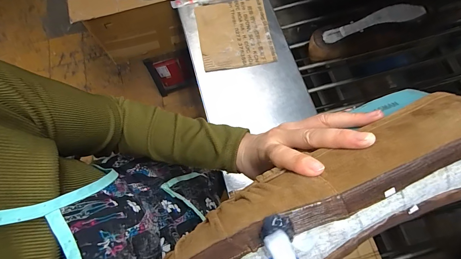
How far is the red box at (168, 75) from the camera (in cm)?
130.0
